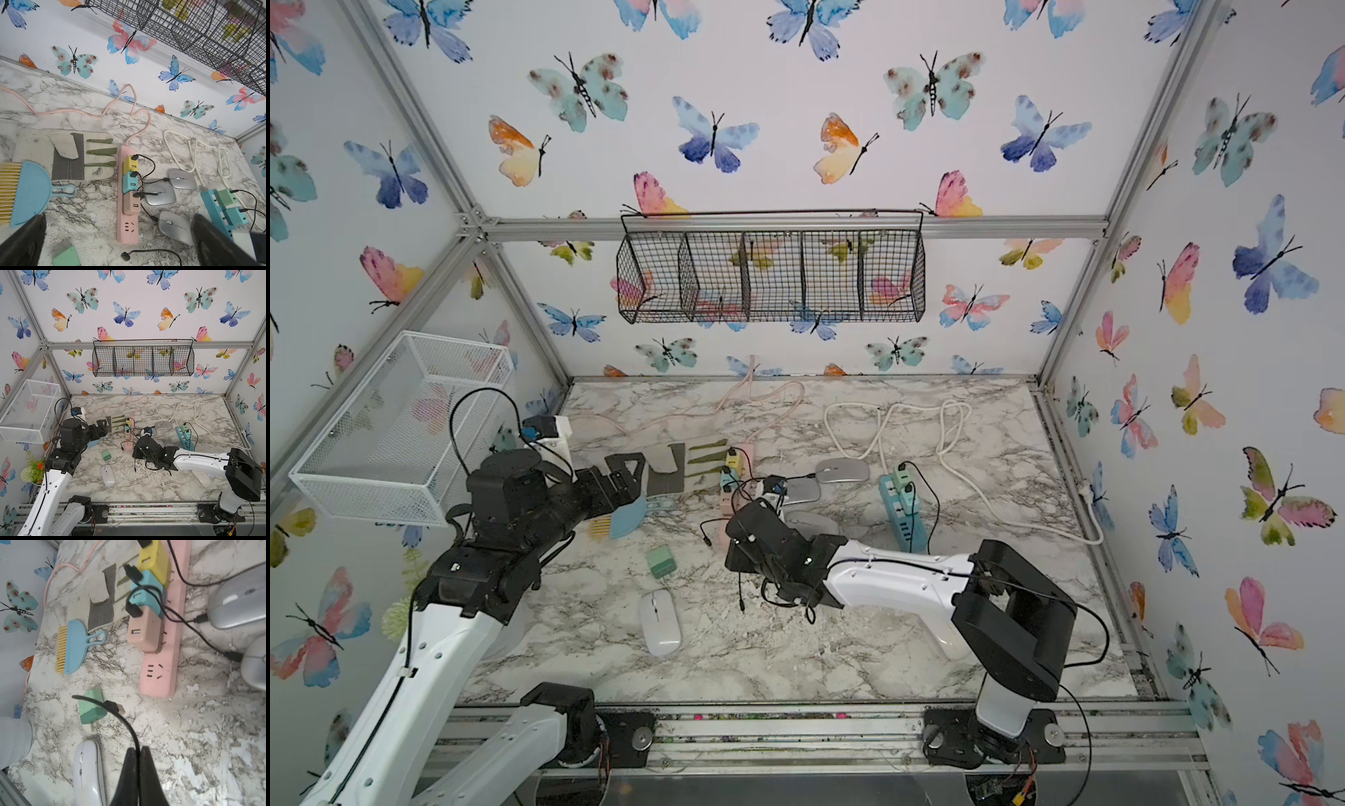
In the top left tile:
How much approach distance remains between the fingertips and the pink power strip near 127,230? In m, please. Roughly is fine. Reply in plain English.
Counting only the direction the gripper points, the pink power strip near 127,230 is ahead of the jaw tips by 0.14 m.

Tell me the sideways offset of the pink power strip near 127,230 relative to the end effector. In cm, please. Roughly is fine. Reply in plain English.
With respect to the gripper tips, the lateral displacement of the pink power strip near 127,230 is 3 cm to the right.

